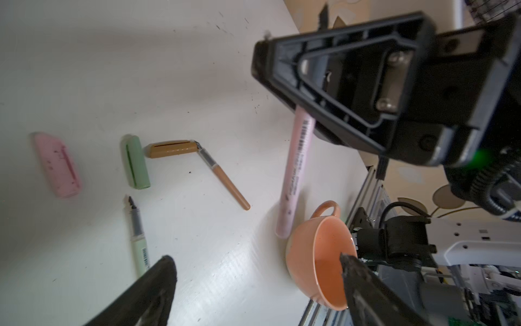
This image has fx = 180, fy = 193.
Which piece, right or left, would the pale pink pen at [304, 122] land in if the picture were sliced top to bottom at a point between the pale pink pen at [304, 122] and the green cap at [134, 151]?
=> Right.
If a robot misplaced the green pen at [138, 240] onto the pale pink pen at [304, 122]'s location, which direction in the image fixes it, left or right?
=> Left.
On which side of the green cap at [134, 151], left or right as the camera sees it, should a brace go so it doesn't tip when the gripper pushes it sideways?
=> Left.
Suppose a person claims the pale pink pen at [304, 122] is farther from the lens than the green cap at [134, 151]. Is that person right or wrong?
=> Wrong.
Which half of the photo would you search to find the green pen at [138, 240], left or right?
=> Left.
